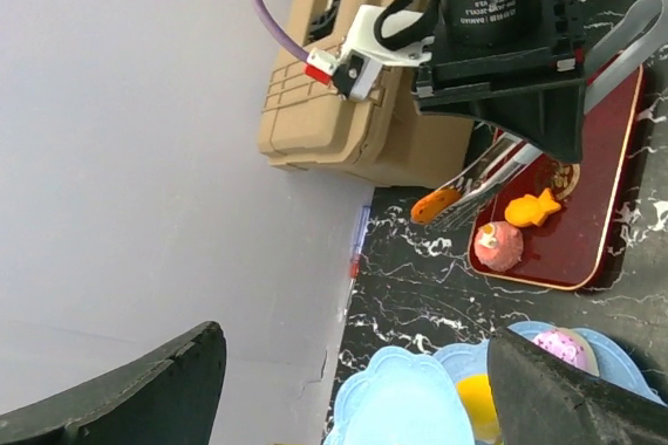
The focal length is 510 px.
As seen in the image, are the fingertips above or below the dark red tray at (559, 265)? Below
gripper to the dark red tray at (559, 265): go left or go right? Right
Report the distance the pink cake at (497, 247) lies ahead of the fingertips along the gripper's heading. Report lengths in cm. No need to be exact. 29 centimetres
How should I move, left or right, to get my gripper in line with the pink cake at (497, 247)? Right
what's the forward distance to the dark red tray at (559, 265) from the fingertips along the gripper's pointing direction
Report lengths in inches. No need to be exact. 10 inches
